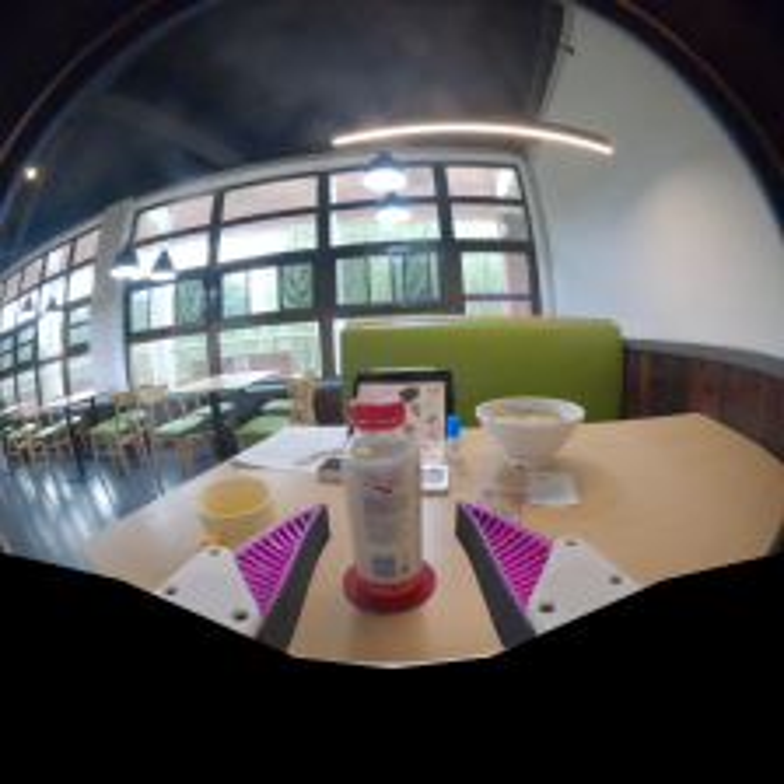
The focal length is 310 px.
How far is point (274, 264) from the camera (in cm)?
274.9
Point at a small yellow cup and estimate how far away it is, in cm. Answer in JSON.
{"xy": [236, 505], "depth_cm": 29.4}
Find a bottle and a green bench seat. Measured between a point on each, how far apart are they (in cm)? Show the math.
Bottle: at (383, 498), depth ~ 19.5 cm
Green bench seat: at (491, 362), depth ~ 123.3 cm
Difference across the image ~ 45.7 cm
Depth difference = 123.3 - 19.5 = 103.8 cm
Distance = sqrt(difference across the image**2 + depth difference**2) = sqrt(45.7**2 + 103.8**2) = 113.4 cm
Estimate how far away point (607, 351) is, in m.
1.106
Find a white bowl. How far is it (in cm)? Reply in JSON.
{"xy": [530, 432], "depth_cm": 42.1}
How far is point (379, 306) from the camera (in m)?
2.915
